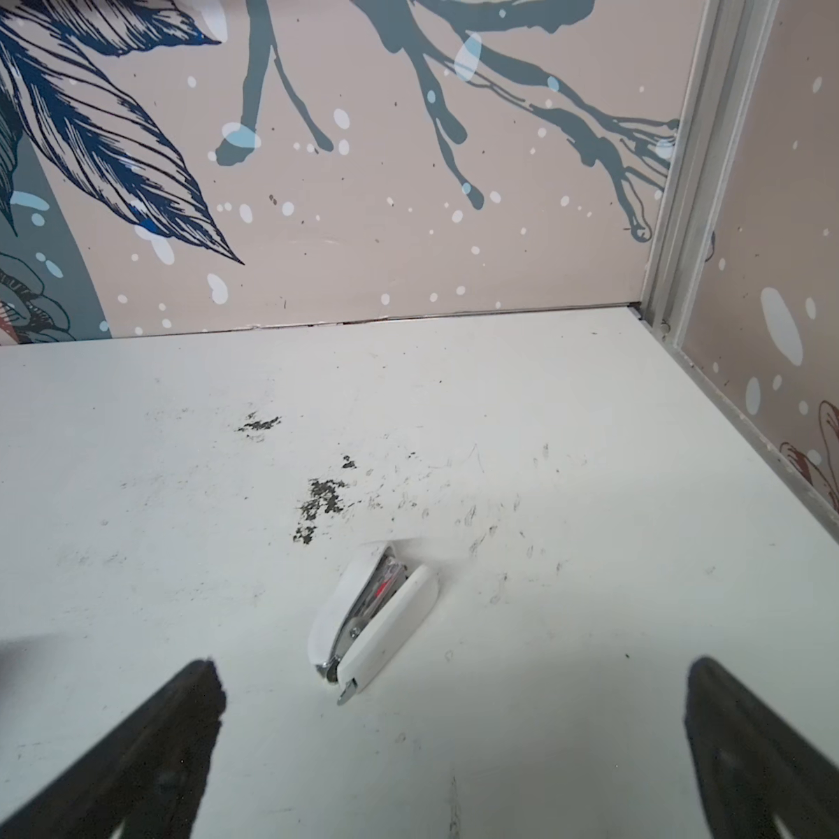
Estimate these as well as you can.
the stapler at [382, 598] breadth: 3.6 cm
